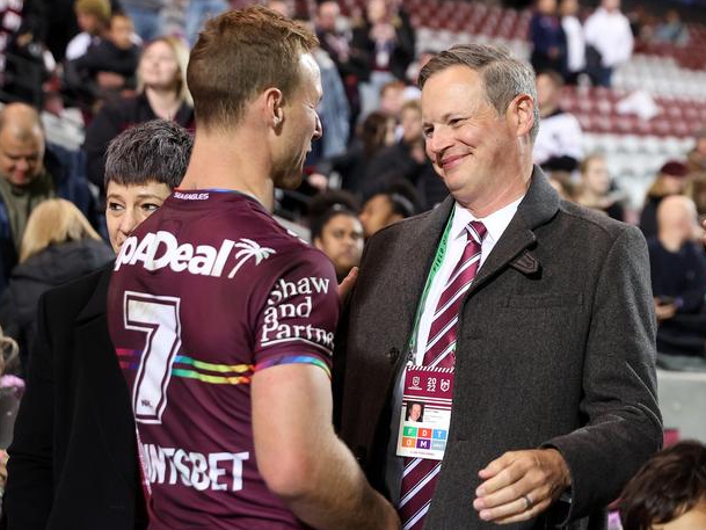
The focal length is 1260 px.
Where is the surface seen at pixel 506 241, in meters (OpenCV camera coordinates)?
(0.32, -0.05, 2.63)

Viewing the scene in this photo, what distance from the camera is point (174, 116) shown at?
637cm

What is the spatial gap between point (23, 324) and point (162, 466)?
127 inches

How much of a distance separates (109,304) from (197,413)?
1.00 feet

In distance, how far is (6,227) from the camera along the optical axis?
6.00 metres

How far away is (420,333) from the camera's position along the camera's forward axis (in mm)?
2702

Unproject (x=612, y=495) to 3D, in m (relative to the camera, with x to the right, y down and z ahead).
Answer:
(0.51, 0.45, 2.47)

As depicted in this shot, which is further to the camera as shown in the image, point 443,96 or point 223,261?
point 443,96

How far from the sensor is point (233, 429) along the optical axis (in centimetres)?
208

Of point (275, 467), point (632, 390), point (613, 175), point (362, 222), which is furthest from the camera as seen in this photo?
point (613, 175)

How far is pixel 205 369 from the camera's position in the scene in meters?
2.10

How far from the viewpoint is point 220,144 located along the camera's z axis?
2218 millimetres

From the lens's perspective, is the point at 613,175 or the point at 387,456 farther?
the point at 613,175

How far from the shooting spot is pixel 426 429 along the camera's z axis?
8.57ft

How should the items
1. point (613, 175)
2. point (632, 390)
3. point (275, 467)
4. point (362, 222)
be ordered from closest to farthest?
1. point (275, 467)
2. point (632, 390)
3. point (362, 222)
4. point (613, 175)

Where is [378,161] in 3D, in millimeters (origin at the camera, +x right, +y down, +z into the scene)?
(172, -695, 8451)

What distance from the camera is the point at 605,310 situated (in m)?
2.51

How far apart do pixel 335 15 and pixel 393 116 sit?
249cm

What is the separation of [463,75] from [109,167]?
2.85 feet

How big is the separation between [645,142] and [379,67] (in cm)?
501

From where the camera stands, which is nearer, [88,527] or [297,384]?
[297,384]

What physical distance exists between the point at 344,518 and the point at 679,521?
787mm

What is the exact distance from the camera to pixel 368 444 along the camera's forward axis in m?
2.63
